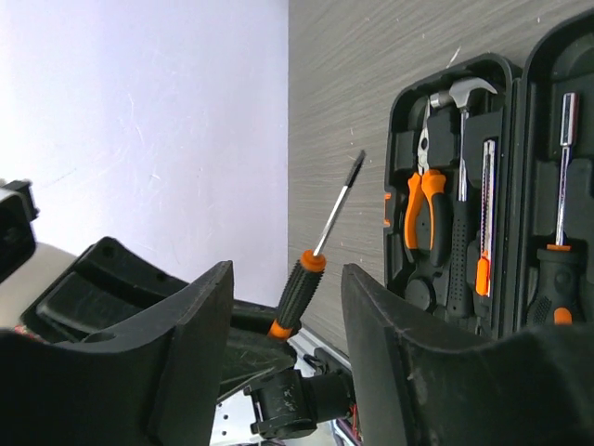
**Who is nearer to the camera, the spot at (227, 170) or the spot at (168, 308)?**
the spot at (168, 308)

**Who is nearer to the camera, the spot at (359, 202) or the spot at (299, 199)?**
the spot at (359, 202)

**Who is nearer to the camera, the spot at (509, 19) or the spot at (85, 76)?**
the spot at (509, 19)

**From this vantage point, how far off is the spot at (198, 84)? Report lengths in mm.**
about 713 millimetres

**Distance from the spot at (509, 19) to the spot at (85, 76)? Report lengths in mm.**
about 648 millimetres

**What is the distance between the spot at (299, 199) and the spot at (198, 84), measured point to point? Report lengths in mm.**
about 302 millimetres

